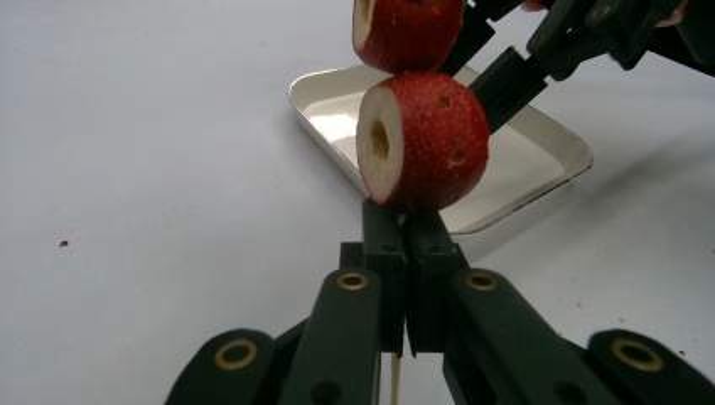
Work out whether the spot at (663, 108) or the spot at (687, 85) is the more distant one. The spot at (687, 85) is more distant.
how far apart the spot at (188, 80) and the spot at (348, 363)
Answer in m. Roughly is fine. They're about 0.25 m apart.
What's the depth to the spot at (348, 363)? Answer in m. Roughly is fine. Roughly 0.05 m.
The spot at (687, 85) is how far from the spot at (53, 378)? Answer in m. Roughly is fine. They're about 0.54 m apart.
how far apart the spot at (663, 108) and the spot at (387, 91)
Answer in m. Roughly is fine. It comes to 0.36 m.
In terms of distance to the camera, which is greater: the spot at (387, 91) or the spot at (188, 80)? The spot at (188, 80), by depth.
